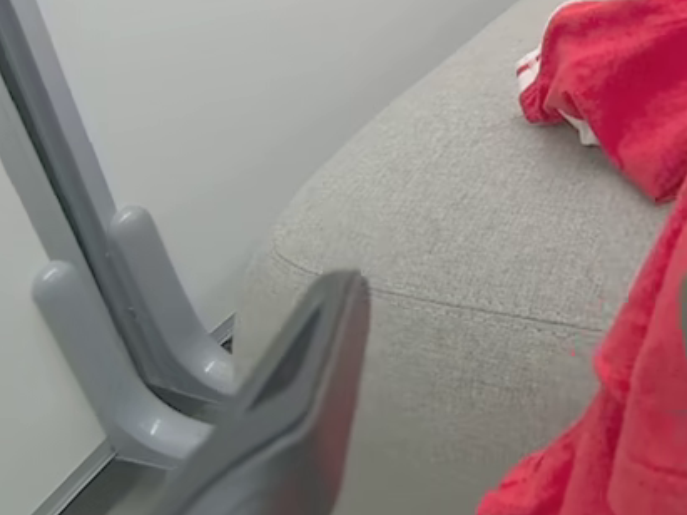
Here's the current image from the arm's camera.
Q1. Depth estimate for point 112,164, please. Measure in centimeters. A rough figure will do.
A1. 71

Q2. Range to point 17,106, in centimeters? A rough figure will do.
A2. 65

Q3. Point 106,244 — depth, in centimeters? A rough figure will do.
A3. 72

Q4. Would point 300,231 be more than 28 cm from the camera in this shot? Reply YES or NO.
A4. YES

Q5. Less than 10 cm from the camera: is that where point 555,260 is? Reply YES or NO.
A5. NO

